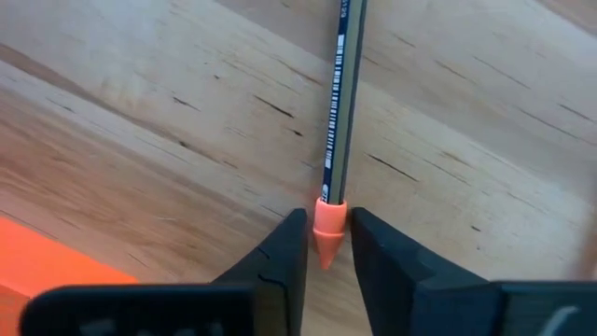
From this vantage point, how far off is point (x=303, y=27) (centimetres)? Tell me briefly.
It's roughly 9.1 cm from the lens.

How far away does point (x=284, y=49) sit from the point where this was shot (centimetres)? Tell me briefly.
Approximately 9.3 cm.

Work out how far the thin pencil at (x=338, y=103) is from the camera's viewpoint. [centimetres] Tell me briefly.
Close to 9.3 cm.

